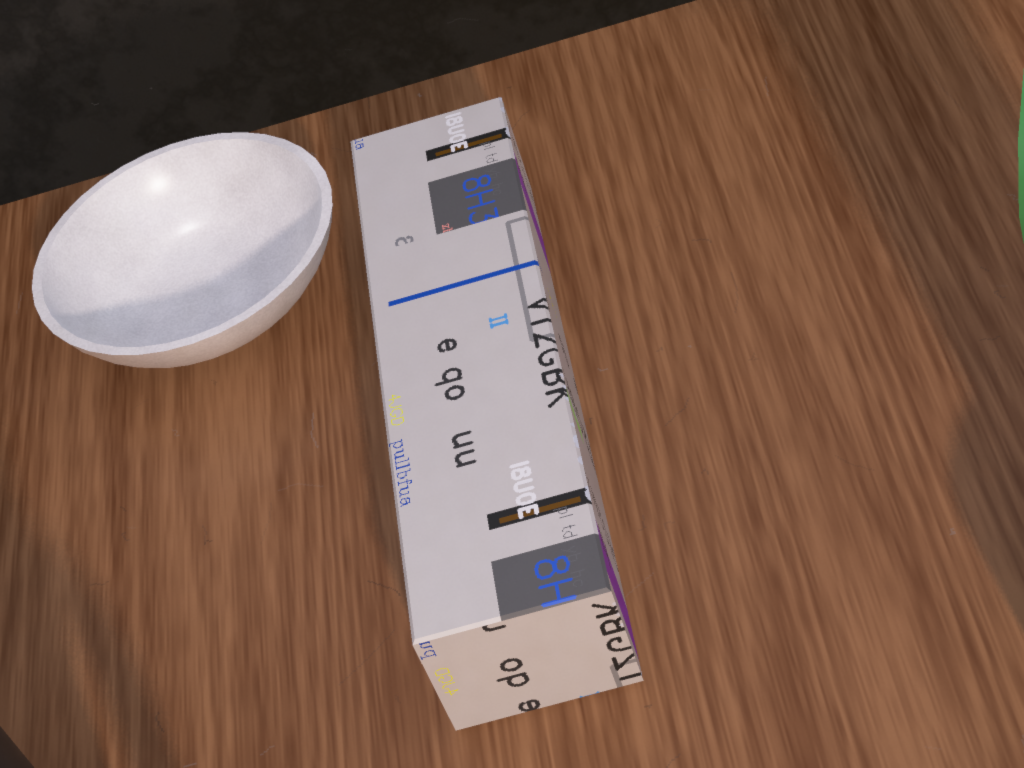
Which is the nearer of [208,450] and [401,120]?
[208,450]

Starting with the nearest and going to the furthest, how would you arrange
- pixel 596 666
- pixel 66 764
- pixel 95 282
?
pixel 596 666 < pixel 66 764 < pixel 95 282

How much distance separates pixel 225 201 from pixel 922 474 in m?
0.24

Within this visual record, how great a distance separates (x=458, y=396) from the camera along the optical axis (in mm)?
455

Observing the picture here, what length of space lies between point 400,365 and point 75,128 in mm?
510

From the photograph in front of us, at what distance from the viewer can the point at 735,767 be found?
16.12 inches

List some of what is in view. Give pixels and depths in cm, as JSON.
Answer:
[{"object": "box", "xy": [485, 426], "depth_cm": 44.6}]

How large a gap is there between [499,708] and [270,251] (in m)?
0.19

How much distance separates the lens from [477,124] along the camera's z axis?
525 mm

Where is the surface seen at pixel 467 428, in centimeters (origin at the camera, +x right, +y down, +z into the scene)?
(-1.1, 1.1, 44.7)

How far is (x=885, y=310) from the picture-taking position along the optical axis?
19.24 inches

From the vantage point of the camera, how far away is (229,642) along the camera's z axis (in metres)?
0.47

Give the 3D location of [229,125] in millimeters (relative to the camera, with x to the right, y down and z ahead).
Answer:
(-141, -129, 937)

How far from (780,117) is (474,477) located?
0.17 m

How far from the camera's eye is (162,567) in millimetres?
492

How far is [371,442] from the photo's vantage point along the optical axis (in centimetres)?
50.3

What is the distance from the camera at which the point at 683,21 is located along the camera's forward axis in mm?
593

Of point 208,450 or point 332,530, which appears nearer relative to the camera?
point 332,530
